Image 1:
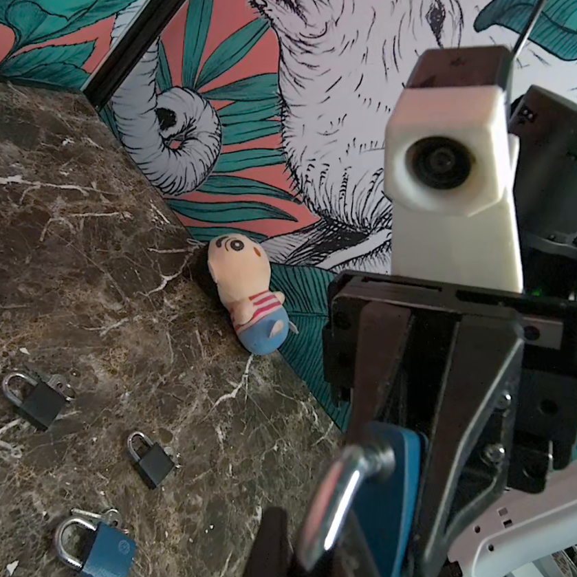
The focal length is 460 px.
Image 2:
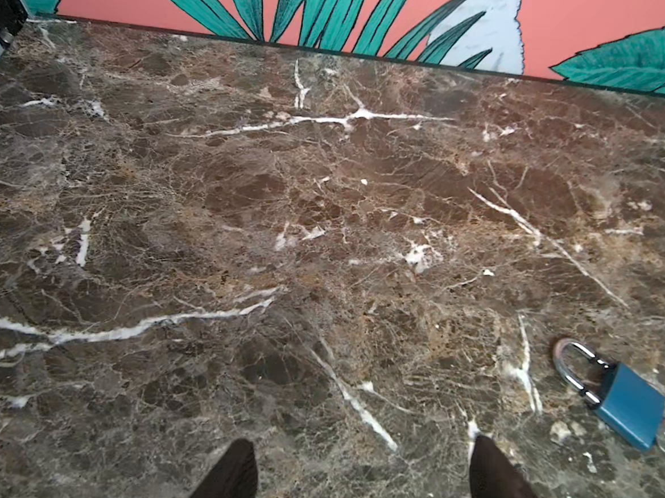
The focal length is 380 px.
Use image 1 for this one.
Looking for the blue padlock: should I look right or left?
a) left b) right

a) left

